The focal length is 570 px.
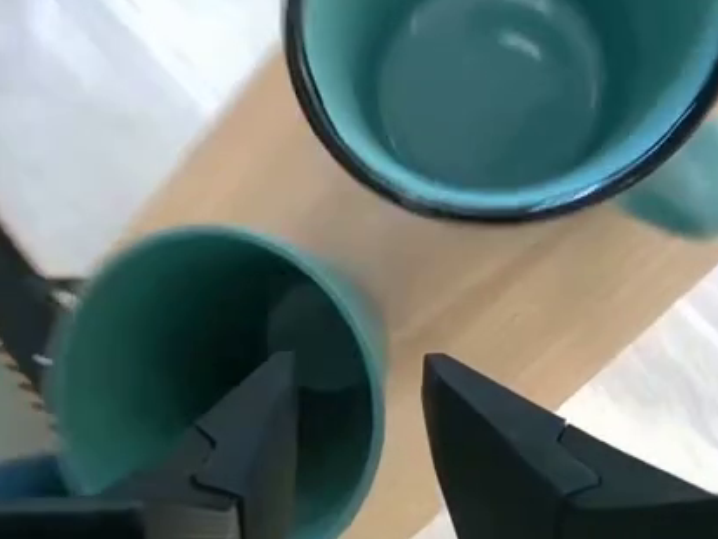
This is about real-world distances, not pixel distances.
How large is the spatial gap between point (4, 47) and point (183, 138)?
17.5 centimetres

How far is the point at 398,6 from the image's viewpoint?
215 mm

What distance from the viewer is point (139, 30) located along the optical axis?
0.41m

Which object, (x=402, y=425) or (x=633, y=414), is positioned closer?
(x=402, y=425)

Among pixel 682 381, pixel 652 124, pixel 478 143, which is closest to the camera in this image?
pixel 652 124

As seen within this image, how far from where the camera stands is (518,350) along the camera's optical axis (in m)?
0.23

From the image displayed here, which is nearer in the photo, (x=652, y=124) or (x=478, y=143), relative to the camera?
(x=652, y=124)

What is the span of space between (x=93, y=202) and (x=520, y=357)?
34.2 centimetres

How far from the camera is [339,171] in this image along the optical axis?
0.766 ft

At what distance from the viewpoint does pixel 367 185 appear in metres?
0.14

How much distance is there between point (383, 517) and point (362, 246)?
0.11 meters

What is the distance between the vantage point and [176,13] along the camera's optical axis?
0.41 m

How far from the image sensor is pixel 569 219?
0.23 meters

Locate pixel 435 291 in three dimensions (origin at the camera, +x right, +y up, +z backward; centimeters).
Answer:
(3.1, -0.9, -23.4)

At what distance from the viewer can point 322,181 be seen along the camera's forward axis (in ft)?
0.77

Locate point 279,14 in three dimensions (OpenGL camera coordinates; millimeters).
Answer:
(-56, 177, -391)

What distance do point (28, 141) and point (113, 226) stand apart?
102 millimetres

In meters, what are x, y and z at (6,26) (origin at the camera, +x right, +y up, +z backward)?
(-0.281, 0.193, -0.430)

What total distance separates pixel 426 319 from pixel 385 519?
0.09 metres

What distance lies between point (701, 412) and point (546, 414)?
13.30 inches

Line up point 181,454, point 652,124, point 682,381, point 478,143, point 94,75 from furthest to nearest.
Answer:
point 94,75 → point 682,381 → point 478,143 → point 652,124 → point 181,454

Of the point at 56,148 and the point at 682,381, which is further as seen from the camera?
the point at 56,148

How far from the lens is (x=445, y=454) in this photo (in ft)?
0.32
